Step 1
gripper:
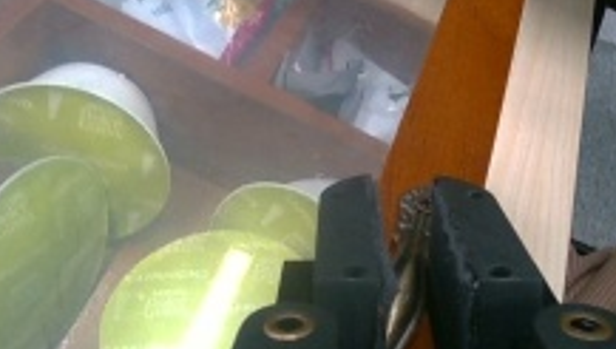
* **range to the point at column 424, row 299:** 103 mm.
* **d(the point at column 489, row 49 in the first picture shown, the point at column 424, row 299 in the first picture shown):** 110 mm.
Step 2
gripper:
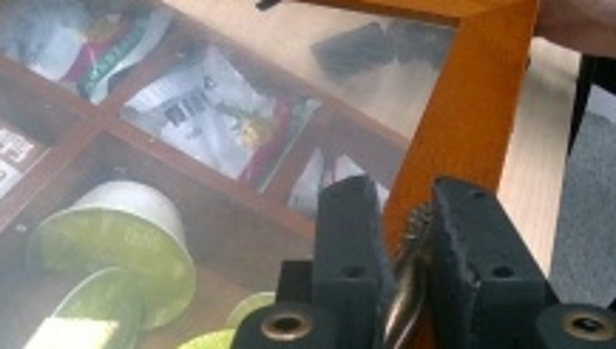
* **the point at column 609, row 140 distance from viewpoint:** 1635 mm.
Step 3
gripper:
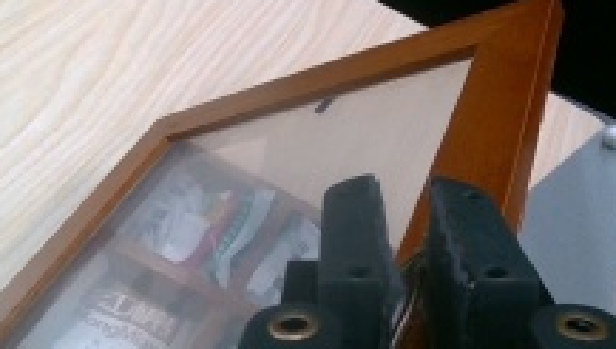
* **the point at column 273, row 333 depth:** 72 mm.
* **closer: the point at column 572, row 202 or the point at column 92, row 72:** The point at column 572, row 202.
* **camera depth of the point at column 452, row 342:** 82 mm.
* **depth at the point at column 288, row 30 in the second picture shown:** 235 mm.
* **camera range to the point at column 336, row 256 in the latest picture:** 85 mm.
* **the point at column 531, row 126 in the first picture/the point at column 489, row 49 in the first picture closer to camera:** The point at column 489, row 49 in the first picture.
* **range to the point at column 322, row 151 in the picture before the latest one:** 189 mm.
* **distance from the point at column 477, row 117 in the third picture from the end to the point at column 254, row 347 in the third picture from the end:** 121 mm.
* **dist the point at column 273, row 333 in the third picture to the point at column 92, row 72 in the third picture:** 356 mm.
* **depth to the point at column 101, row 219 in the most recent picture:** 272 mm.
